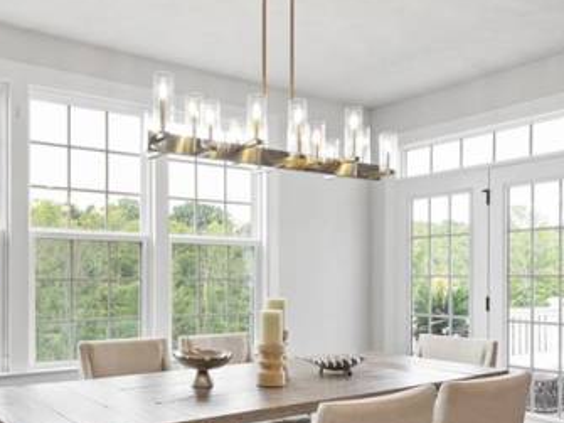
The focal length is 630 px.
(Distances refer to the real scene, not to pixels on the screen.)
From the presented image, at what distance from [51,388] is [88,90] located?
2.22 m

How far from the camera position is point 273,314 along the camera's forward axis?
8.54 feet

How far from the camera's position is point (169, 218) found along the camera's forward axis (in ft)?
14.4

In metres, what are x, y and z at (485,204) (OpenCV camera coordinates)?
(1.47, -0.03, 4.86)

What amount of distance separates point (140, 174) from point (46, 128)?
708mm

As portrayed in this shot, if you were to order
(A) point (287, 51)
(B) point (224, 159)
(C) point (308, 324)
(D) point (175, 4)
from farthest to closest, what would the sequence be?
(C) point (308, 324)
(A) point (287, 51)
(D) point (175, 4)
(B) point (224, 159)

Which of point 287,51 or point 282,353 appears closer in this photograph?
point 282,353

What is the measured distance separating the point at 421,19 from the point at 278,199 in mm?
1738

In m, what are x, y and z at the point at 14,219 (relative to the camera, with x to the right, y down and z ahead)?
(-1.63, 0.05, 3.66)

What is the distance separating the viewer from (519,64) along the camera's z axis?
4.75 m

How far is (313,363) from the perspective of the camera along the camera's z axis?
3.28 m

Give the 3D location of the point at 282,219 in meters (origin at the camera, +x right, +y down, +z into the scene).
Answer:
(-0.02, 0.08, 5.06)

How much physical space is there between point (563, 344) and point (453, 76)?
6.81 feet

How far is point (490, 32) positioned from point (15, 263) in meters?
3.22

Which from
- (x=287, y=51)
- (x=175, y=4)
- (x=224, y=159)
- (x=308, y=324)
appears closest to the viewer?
(x=224, y=159)

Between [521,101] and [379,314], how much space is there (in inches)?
80.1

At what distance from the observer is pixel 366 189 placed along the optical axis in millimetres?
5733

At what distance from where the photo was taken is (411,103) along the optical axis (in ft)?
18.2

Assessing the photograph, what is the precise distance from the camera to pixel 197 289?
455cm

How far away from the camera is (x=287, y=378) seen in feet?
8.79

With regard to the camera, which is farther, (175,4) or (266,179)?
(266,179)

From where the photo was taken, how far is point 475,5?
3.75 metres

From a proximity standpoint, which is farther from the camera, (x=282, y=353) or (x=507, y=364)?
(x=507, y=364)
